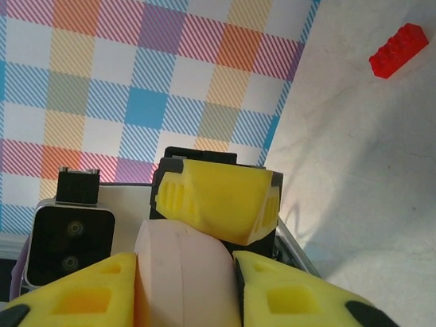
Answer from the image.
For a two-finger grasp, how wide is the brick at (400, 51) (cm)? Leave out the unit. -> 3.7
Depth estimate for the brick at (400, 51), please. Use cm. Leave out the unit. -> 38.5
